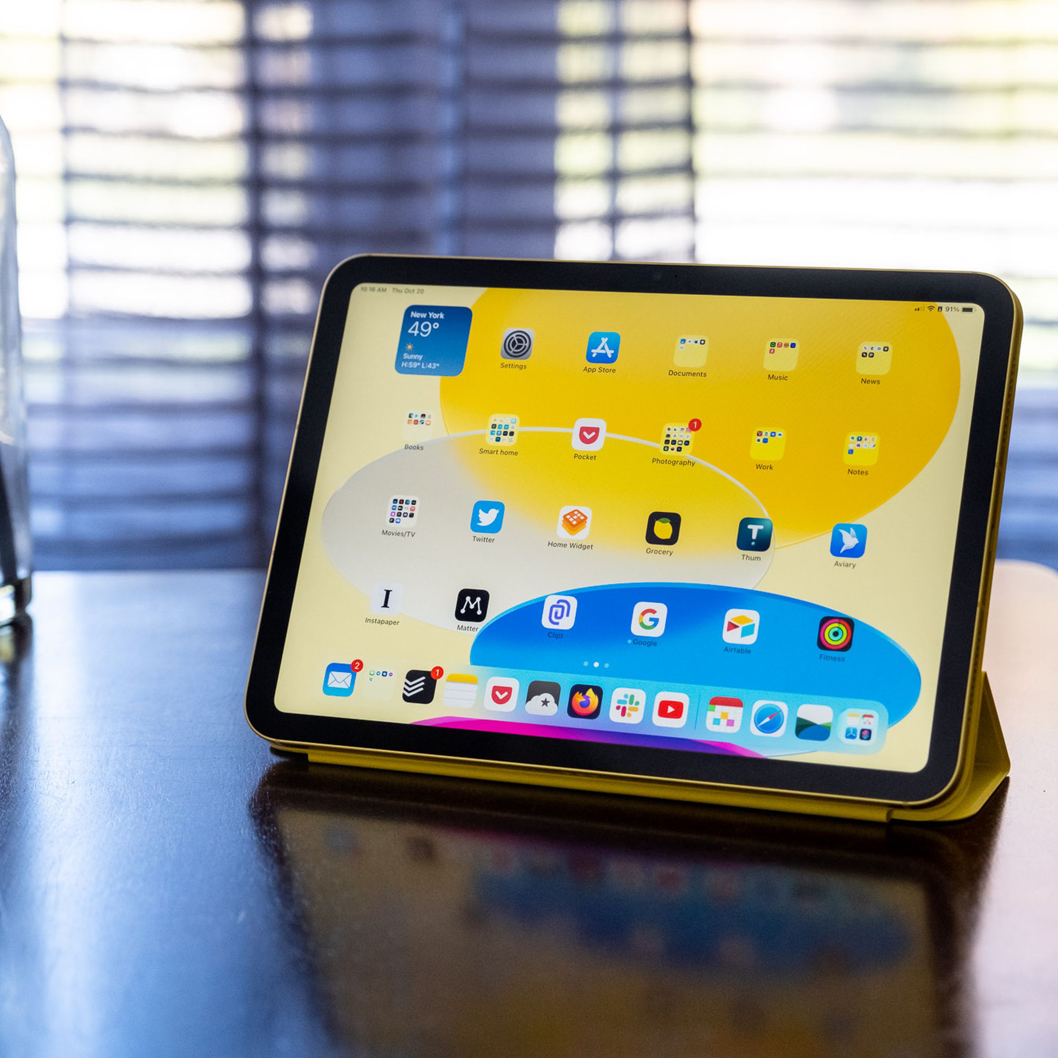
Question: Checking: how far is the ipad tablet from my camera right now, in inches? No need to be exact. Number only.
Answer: 22

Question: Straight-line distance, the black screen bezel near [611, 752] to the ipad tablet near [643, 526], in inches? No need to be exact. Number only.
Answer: 3

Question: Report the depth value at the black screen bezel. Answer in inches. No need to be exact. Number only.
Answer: 21

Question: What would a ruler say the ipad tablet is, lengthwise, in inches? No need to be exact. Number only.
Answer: 10

